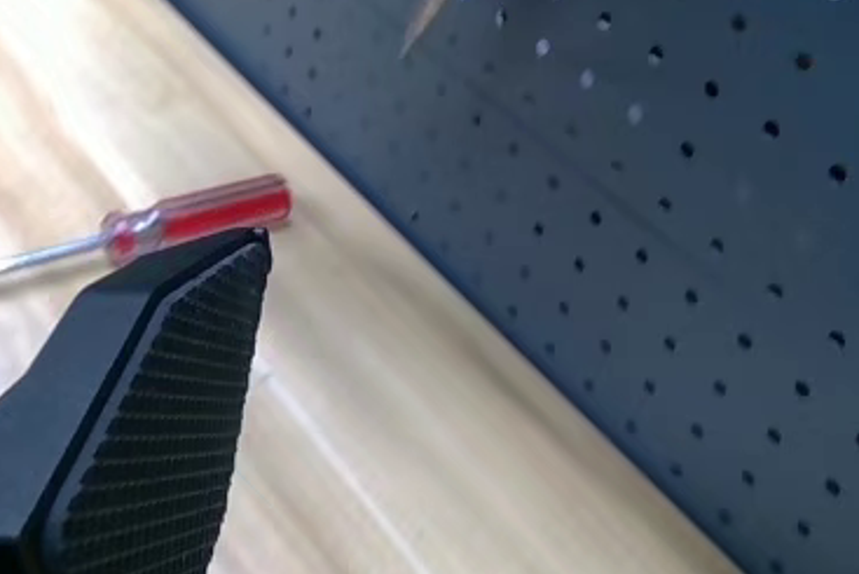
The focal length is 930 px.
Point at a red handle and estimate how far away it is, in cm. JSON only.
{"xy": [242, 205], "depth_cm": 42.5}
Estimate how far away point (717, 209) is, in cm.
31.2
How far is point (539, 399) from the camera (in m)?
0.395
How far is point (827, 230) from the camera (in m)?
0.280
